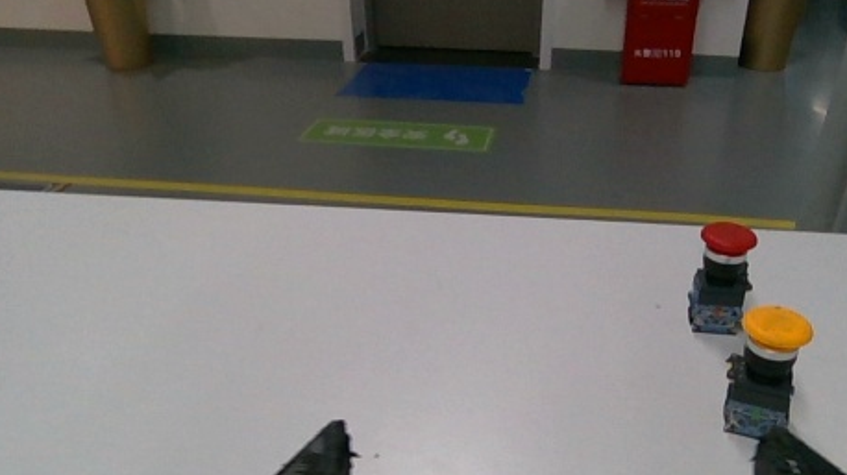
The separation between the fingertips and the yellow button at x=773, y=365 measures 34.1 cm.
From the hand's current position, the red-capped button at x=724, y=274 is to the right.
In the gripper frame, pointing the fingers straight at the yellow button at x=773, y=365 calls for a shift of 15.2 cm right and 17.3 cm down.
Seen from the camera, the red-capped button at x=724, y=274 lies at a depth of 50.1 cm.
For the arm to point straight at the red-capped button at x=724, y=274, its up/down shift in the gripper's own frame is 17.7 cm down.
